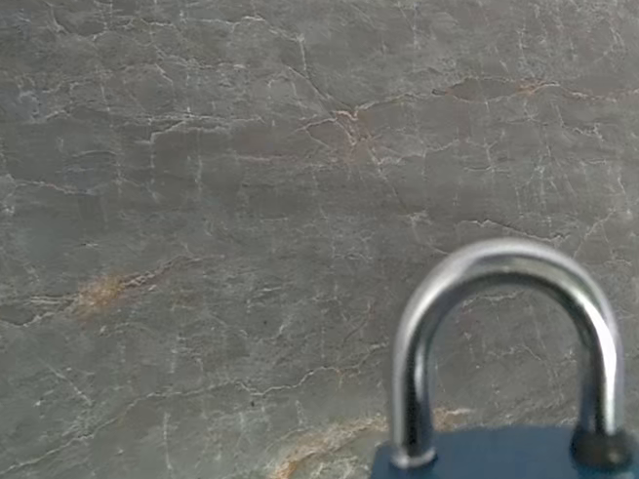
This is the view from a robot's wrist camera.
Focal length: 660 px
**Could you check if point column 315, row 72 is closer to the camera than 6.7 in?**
No.

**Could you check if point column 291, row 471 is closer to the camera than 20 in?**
Yes.

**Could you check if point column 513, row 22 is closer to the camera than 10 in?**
No.

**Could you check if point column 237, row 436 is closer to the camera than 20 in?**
Yes.

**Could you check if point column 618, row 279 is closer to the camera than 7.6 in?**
No.

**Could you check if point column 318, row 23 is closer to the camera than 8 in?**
No.

